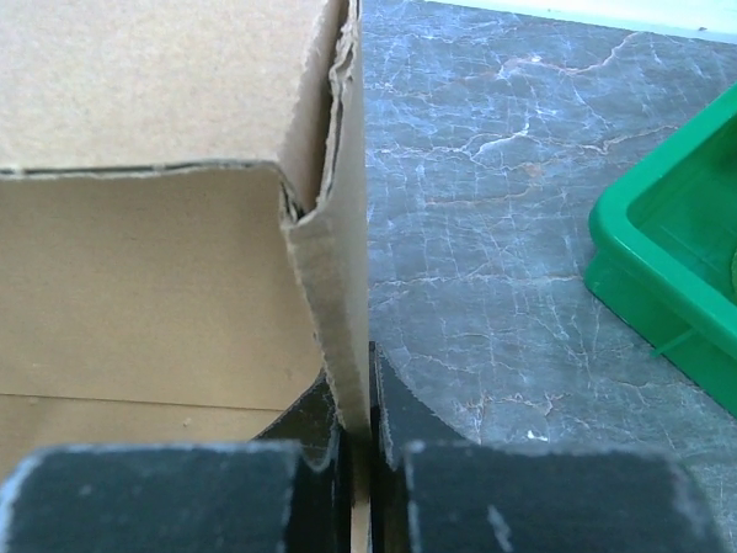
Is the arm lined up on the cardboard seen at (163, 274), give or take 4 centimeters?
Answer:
No.
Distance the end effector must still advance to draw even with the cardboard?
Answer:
That'd be 2.4 centimeters.
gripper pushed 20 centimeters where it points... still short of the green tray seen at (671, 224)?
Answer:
No.
